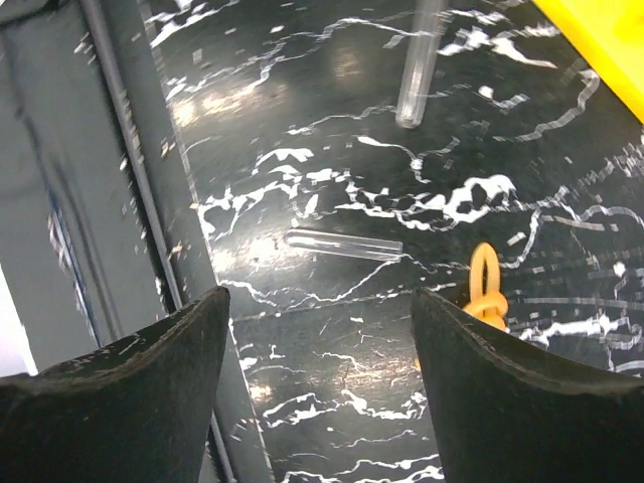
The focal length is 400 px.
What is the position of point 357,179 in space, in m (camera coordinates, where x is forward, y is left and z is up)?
(0.252, -0.020, 0.042)

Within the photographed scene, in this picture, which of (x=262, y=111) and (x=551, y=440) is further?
(x=262, y=111)

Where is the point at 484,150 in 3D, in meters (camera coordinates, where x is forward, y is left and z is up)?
(0.239, -0.096, 0.058)

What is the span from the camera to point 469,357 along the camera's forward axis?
8.8cm

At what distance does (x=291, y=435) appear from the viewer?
0.291 metres

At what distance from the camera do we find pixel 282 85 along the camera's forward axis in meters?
0.248

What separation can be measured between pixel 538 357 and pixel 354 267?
0.602ft

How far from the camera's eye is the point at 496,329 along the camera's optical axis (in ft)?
0.325

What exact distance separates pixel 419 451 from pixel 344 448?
0.053 meters

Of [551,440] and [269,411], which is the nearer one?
[551,440]

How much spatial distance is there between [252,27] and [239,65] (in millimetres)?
24

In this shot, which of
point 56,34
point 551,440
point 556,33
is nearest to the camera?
point 551,440

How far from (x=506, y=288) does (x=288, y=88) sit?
0.188 meters

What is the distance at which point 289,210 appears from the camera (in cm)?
26.1

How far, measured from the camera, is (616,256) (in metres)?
0.240

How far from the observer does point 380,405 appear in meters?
0.277

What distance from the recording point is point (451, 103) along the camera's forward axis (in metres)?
0.237

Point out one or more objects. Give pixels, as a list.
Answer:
- clear tube (344, 244)
